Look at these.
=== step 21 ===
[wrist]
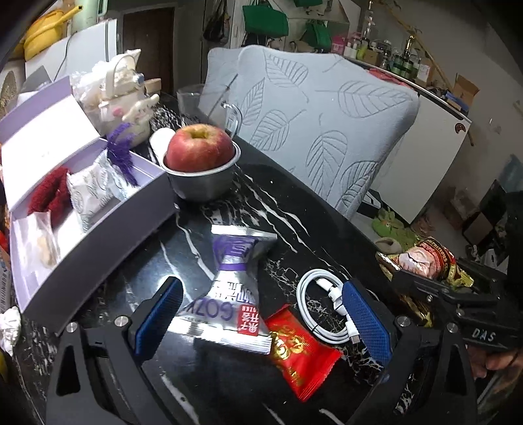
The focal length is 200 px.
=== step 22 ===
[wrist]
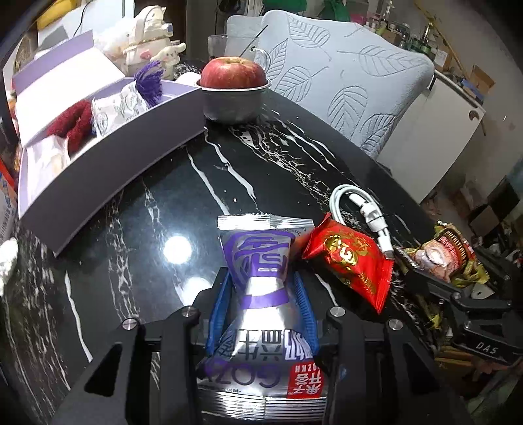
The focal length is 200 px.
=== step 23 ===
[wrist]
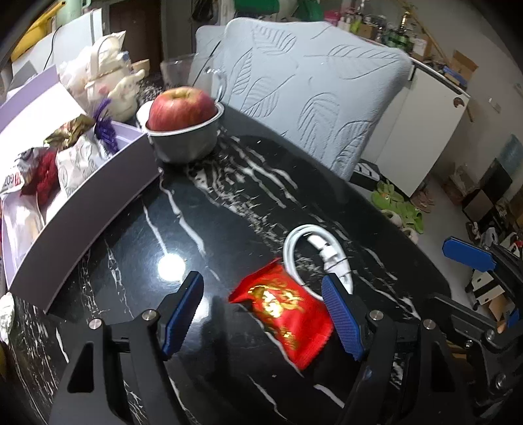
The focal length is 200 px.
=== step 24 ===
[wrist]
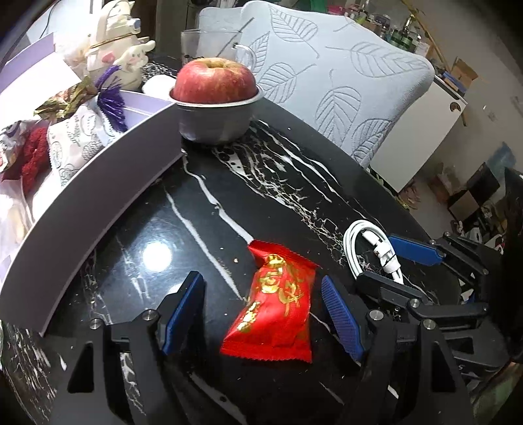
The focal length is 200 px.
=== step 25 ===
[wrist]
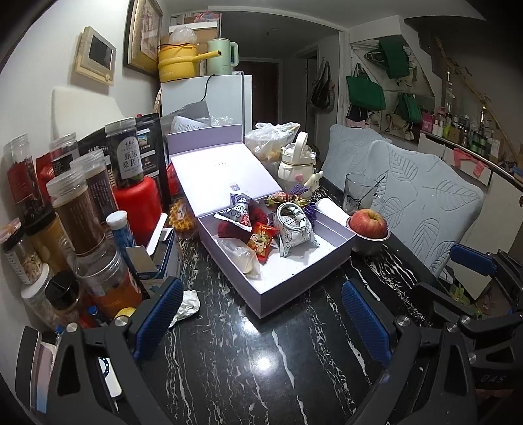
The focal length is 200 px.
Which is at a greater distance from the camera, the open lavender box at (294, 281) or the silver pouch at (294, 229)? silver pouch
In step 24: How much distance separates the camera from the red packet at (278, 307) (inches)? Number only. 3.6
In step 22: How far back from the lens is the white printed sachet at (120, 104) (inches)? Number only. 6.6
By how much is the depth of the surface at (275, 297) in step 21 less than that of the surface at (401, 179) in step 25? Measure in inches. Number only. 13.6
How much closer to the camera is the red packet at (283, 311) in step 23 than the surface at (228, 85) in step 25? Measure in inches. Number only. 31.4
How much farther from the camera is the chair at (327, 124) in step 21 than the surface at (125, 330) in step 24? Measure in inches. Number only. 11.2
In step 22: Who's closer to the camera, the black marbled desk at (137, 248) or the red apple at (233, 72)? black marbled desk
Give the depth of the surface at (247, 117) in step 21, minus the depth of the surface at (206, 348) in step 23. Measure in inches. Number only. 13.4
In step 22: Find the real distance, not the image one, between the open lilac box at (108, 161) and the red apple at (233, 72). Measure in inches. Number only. 6.0
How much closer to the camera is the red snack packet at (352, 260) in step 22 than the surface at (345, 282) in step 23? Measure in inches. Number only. 1.3
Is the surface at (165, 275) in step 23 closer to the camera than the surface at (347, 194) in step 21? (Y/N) Y.
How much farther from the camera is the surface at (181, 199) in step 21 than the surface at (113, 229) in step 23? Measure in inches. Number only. 3.1
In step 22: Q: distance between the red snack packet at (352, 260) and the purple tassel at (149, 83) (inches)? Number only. 12.7
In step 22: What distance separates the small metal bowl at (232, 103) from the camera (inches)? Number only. 7.7
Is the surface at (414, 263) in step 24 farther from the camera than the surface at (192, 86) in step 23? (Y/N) N.
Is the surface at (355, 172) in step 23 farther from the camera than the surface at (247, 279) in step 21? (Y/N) Y.
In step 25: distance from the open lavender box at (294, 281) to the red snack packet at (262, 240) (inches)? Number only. 4.6
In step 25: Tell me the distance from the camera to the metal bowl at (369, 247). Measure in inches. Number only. 13.6
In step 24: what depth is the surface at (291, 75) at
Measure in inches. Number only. 13.0
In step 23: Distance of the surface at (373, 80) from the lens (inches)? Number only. 9.1
